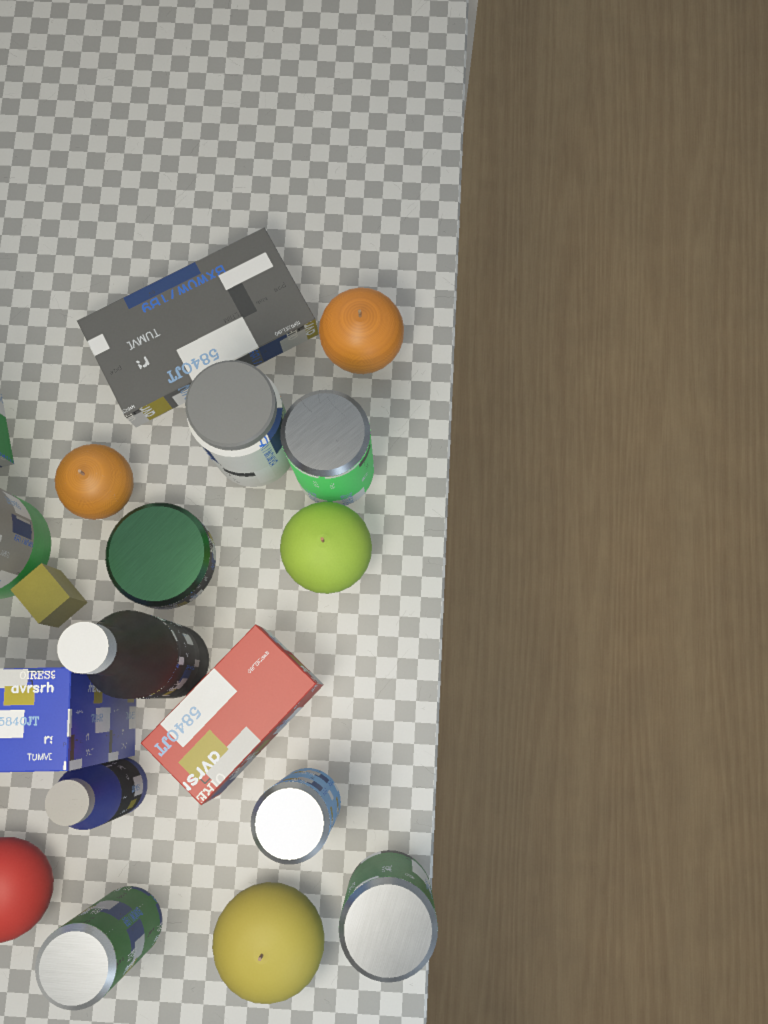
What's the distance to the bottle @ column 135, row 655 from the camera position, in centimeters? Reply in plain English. About 61.7 cm from the camera.
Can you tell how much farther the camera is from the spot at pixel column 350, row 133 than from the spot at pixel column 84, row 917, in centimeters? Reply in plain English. 23.1 cm farther.
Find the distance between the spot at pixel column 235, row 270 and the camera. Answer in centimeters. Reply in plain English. That's 81.5 cm.
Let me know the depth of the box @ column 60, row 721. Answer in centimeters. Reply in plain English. Roughly 62.2 cm.
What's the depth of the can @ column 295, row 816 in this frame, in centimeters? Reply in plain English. Approximately 63.7 cm.
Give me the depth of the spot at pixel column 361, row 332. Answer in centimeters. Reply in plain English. 77.4 cm from the camera.
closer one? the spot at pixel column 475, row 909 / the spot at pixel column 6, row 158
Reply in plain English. Pretty sure it's the spot at pixel column 6, row 158.
